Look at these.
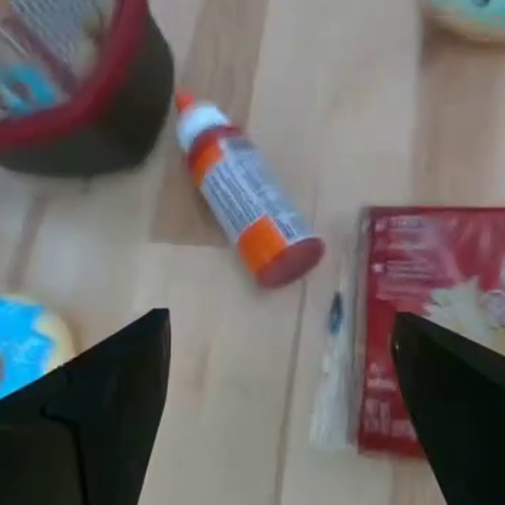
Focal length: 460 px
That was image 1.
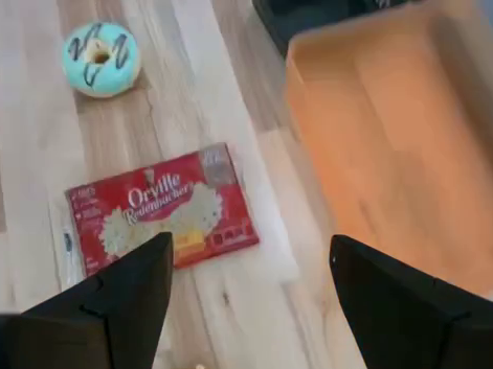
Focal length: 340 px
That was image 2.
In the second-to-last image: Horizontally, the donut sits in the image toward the left.
